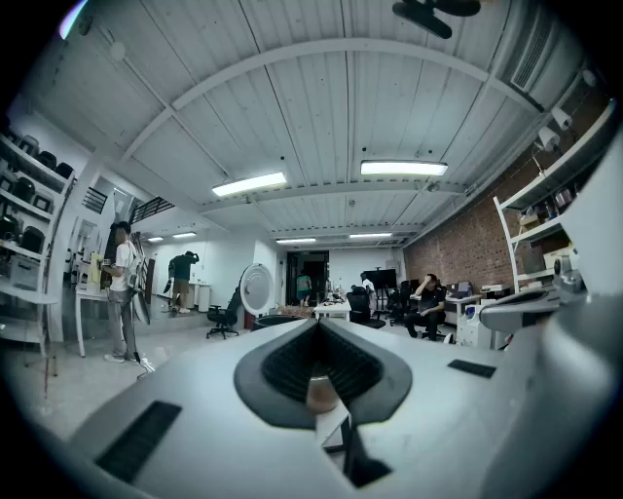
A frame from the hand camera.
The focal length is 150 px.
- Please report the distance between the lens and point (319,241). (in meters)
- It's 4.829 m away.
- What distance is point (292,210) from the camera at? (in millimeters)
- The camera is 3332 mm from point (292,210).
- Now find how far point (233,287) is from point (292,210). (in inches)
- 99.7 in or so.
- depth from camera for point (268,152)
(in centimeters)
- I'd estimate 177.1 cm.
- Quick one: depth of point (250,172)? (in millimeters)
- Close to 2099 mm.
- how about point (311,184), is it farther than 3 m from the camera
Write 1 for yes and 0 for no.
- 0
